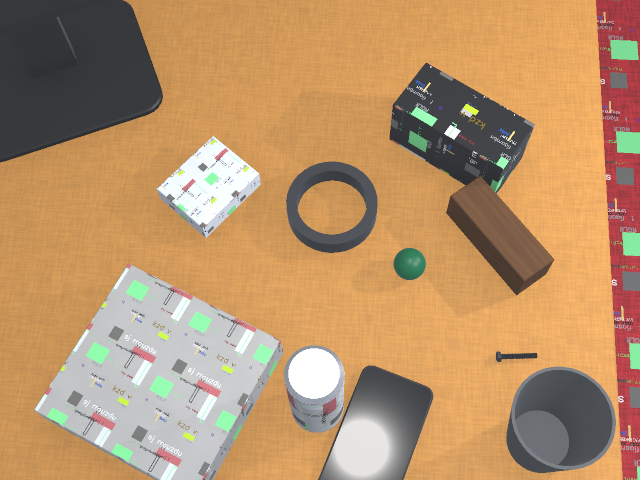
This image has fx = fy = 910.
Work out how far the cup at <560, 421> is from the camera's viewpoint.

903 mm.

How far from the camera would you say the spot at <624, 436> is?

1813 mm.

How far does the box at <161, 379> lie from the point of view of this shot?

884 mm.

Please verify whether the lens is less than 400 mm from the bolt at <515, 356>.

No.

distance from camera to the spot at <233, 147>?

1036 mm.

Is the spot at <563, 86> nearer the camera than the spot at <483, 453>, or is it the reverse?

The spot at <483, 453>.

